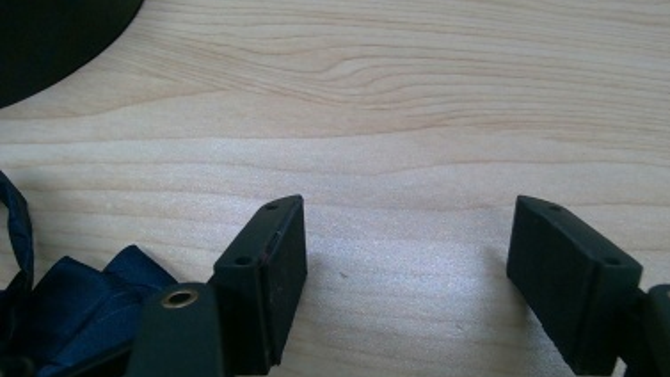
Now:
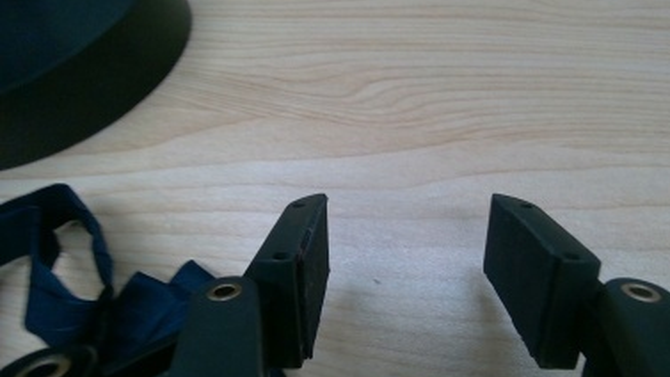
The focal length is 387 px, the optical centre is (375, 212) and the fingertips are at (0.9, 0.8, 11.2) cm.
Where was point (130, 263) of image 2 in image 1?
[59, 246]
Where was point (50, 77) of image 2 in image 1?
out of view
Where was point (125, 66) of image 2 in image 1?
[64, 21]
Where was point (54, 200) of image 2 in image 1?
out of view
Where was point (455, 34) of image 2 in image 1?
[438, 15]
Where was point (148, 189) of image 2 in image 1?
[87, 163]
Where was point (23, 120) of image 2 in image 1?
out of view
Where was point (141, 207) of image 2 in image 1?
[77, 182]
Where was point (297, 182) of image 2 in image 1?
[260, 163]
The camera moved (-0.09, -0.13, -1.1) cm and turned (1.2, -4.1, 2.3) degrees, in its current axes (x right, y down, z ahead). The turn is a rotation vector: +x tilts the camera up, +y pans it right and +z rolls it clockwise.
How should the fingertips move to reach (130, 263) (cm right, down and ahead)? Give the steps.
Same point in image 1: (59, 246)
Lens distortion: small
Corrected for the turn = (59, 246) rotated by (-1.2, 4.1, -2.3) degrees = (104, 264)
Parallax in x = 104 - 130 = -26 px
Pixels from centre = 104 - 375 = -271 px
Depth = (focal length · move right - pixels from centre · move ahead) / parallax = (387 · (-0.09) - (-271) · (-1.1)) / (-26) = (-34.83 - 298.1) / (-26) = -332.93 / (-26) = 12.8 cm
Right of the camera = (x - centre x) · depth / focal length = (130 - 375) · 12.8 / 387 = -8.1 cm
Down from the camera = (y - centre y) · depth / focal length = (263 - 212) · 12.8 / 387 = 1.7 cm
Offset = (right, down, depth) - fingertips = (-8.1, 1.7, 12.8) - (0.9, 0.8, 11.2) = (-9.0, 0.9, 1.6) cm
Is that point where the fingertips would close? no
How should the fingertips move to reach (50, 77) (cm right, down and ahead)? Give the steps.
Same point in image 1: out of view, so can't triangulate
Depth ≈ 13.6 cm
Right of the camera = (x - centre x) · depth / focal length = (50 - 375) · 13.6 / 387 = -11.4 cm
Down from the camera = (y - centre y) · depth / focal length = (77 - 212) · 13.6 / 387 = -4.7 cm
Offset = (right, down, depth) - fingertips = (-11.4, -4.7, 13.6) - (0.9, 0.8, 11.2) = (-12.3, -5.5, 2.4) cm
Is that point where the fingertips would close? no
